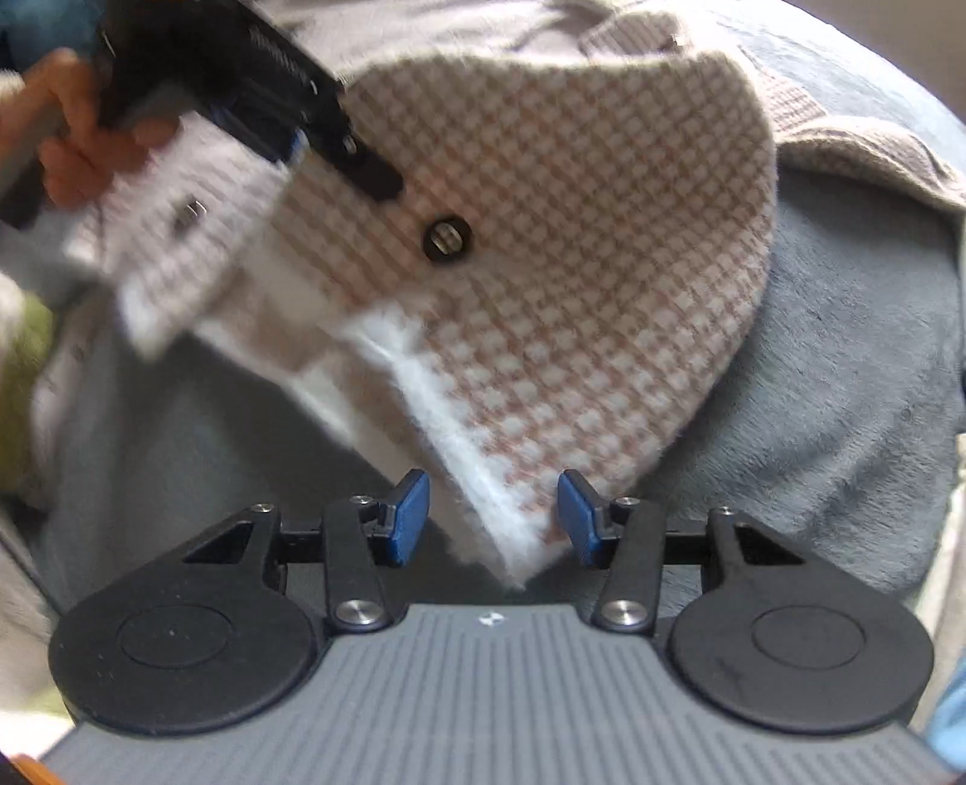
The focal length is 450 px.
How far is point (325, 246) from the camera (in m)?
0.195
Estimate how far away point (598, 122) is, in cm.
18.1
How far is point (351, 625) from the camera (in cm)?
6.2
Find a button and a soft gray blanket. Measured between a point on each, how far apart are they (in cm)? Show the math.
Button: at (447, 241), depth ≈ 20.3 cm
Soft gray blanket: at (826, 429), depth ≈ 19.5 cm
Gap in the image plane ≈ 22.1 cm
Depth gap = 20.3 - 19.5 = 0.8 cm
Distance = √(gap in the image plane² + depth gap²) = √(22.1² + 0.8²) = 22.1 cm
